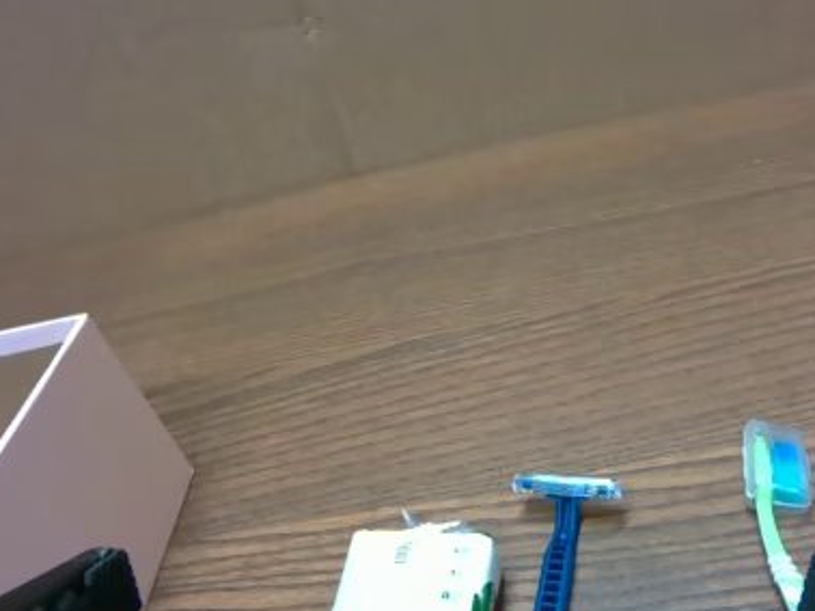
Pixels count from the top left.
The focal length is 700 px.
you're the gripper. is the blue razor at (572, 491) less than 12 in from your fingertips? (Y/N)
Y
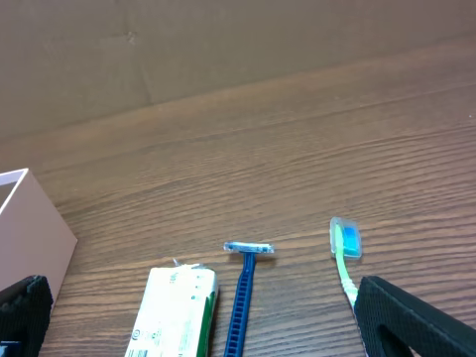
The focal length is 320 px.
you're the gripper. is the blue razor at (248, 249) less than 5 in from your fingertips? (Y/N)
N
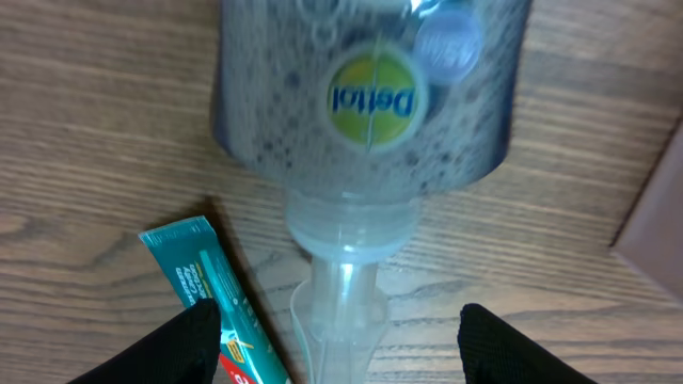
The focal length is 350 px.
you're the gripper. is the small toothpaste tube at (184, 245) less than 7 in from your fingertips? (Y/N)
Y
